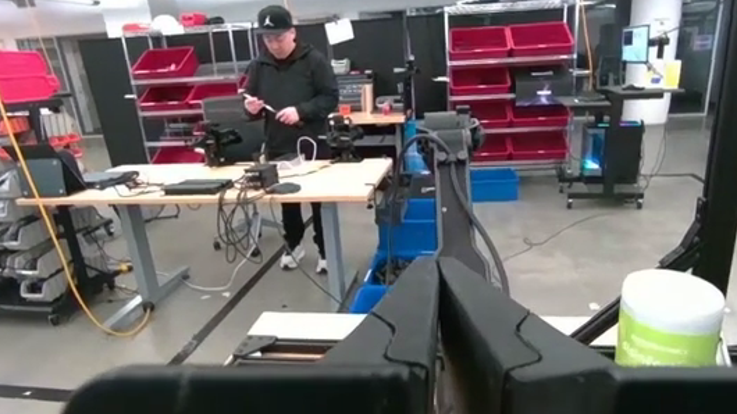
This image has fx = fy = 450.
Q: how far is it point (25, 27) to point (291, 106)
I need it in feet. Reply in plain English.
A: Estimated: 15.1 ft.
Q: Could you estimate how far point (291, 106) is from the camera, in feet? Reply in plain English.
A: Somewhere near 8.0 ft.
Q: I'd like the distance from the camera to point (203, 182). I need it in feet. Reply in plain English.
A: Depth: 7.5 ft.
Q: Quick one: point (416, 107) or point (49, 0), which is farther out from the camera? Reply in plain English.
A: That would be point (49, 0).
